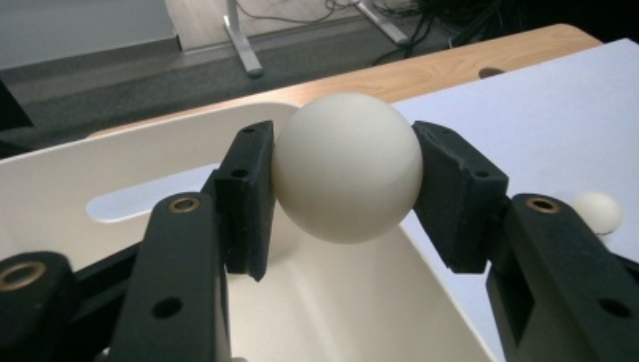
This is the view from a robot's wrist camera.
Where along the depth axis is the white bin @ (x=80, y=202), counting from the camera in millimetres? Number only.
177

Figure out whether pixel (x=568, y=153) or the white ball @ (x=347, y=169) is nearer the camera.
white ball @ (x=347, y=169)

What's the camera depth reading for pixel (x=48, y=70) in millimetres? Number only.
1454

How far is pixel (x=388, y=99) to the white bin @ (x=80, y=202) in millimetres? Number only.
375

